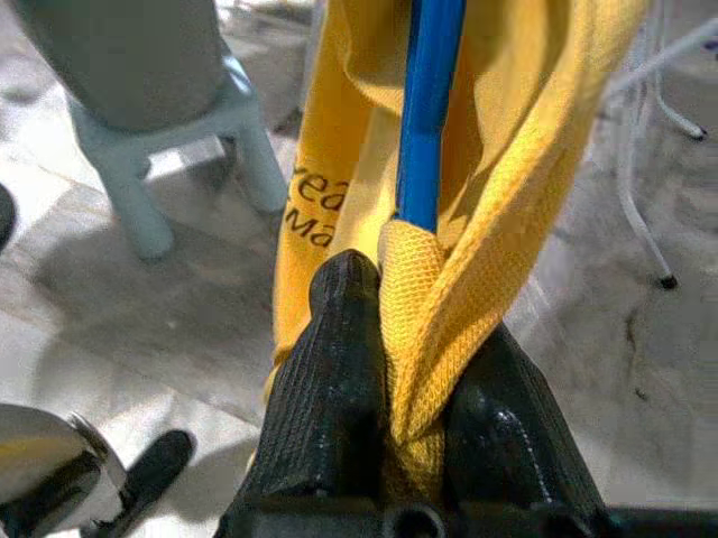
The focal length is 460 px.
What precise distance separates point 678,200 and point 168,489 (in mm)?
1159

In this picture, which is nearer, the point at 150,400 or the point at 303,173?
the point at 303,173

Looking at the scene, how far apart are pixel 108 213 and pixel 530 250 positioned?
1.048 m

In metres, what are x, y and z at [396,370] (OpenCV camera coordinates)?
(0.005, 0.014, 0.061)

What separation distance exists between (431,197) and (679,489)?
36.45 inches

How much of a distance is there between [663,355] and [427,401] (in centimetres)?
97.6

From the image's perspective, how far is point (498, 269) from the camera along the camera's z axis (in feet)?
0.198

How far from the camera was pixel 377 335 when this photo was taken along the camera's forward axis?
0.208ft

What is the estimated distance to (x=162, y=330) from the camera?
2.748ft

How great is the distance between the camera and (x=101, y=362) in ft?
2.638

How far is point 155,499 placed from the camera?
2.247 feet

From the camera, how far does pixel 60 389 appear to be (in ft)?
2.551

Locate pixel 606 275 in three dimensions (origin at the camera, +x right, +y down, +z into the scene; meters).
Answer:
(0.500, 0.022, 0.912)

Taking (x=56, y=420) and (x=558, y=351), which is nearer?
(x=56, y=420)

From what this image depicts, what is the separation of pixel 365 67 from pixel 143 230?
2.772ft

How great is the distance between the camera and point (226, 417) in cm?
76.2

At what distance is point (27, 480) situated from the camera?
1.161 ft

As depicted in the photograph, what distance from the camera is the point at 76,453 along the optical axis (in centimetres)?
39.8

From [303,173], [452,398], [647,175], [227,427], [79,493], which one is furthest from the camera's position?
[647,175]

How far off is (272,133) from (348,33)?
1004 millimetres

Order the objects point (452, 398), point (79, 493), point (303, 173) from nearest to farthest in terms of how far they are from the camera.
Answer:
1. point (452, 398)
2. point (303, 173)
3. point (79, 493)

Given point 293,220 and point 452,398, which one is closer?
point 452,398

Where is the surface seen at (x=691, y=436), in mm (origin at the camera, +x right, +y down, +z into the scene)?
(576, 299, 782)
